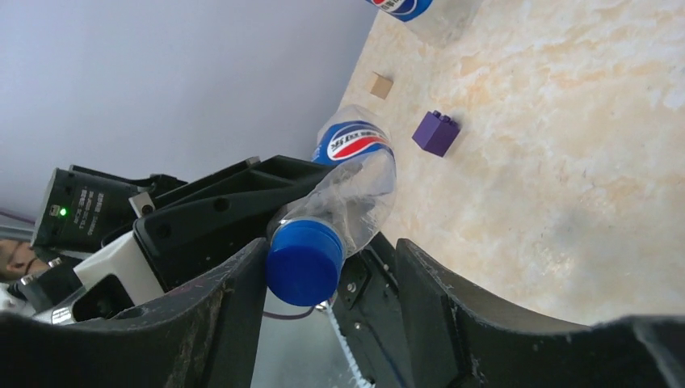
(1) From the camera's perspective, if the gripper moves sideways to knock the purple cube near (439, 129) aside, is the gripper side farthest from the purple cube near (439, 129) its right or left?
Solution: Left
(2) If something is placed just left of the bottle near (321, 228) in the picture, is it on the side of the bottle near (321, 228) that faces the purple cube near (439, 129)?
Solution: No
